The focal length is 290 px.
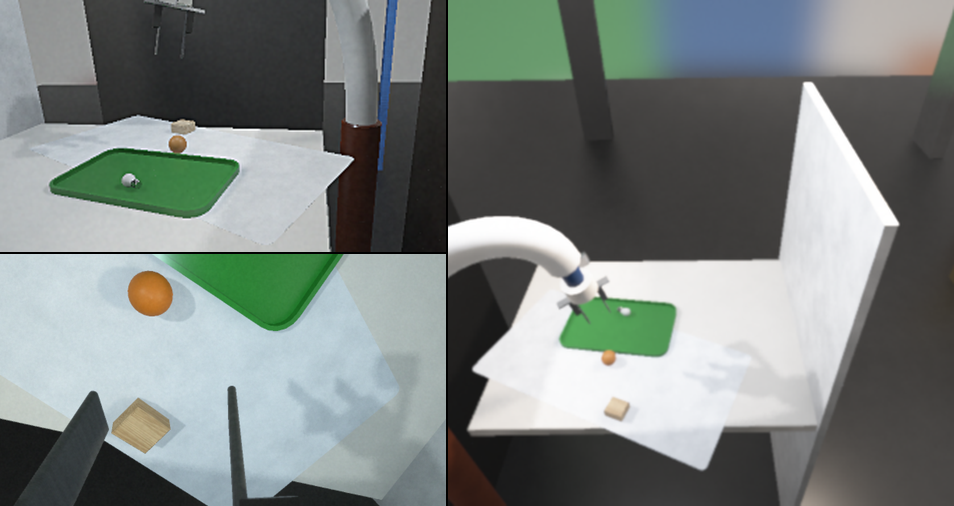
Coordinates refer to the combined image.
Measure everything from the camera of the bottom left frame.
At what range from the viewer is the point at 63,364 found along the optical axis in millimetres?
298

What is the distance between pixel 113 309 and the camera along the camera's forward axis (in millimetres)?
288

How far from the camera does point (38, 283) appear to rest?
0.869ft

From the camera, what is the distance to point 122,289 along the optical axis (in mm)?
283

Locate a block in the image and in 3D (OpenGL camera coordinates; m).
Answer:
(141, 426), at (-0.089, -0.051, -0.319)

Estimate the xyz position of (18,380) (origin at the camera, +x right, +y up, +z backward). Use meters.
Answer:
(-0.201, 0.000, -0.294)

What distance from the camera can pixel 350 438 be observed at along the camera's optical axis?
44.5cm

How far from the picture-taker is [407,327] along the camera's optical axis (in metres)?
0.384

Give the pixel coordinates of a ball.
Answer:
(150,293)

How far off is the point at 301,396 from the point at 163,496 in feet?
1.785

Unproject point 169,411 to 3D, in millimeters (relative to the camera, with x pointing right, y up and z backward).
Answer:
(-63, -37, -348)

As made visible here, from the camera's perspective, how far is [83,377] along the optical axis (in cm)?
30.8

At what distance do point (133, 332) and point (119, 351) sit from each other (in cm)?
2.5

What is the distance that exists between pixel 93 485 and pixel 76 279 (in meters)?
0.580

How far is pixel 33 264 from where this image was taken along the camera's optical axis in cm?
25.9
